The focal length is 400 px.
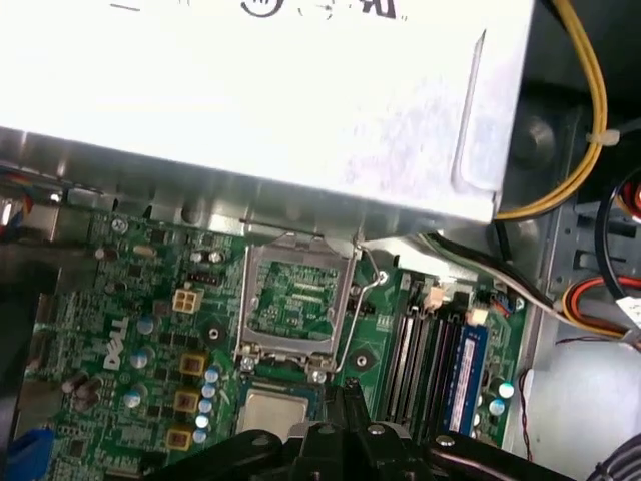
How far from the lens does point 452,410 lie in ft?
0.612

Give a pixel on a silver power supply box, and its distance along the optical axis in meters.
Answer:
(251, 100), 0.059 meters

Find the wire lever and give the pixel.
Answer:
[363,290]

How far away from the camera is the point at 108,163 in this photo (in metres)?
0.079

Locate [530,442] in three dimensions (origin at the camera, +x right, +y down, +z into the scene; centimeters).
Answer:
(11.5, 10.8, 21.4)

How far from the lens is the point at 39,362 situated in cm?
19.0

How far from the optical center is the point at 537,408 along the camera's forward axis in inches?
8.47

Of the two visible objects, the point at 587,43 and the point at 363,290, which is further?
the point at 363,290

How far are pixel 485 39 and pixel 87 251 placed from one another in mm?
188

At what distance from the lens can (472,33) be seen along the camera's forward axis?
0.060 m

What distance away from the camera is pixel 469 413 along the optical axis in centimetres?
17.2

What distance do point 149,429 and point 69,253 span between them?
9.5cm

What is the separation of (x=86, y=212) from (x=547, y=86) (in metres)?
0.244

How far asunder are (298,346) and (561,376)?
14.8 cm

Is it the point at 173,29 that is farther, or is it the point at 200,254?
the point at 200,254

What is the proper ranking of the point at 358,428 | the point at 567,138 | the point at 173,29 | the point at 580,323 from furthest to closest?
the point at 567,138 > the point at 580,323 > the point at 358,428 > the point at 173,29

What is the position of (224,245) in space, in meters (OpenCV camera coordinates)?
(-0.048, 0.000, 0.199)

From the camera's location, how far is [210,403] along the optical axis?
0.189 m

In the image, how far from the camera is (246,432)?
0.103 metres
